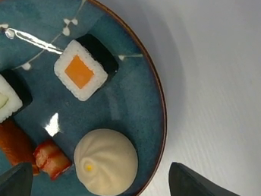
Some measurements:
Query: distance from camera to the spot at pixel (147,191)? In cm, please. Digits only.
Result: 28.3
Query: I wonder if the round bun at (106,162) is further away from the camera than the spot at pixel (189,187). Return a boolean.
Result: true
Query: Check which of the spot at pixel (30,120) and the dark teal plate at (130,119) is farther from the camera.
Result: spot at pixel (30,120)
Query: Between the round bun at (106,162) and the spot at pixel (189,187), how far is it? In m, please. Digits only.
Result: 0.126
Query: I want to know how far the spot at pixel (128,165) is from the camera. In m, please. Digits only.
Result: 0.239
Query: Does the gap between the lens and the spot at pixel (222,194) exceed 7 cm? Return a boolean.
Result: true
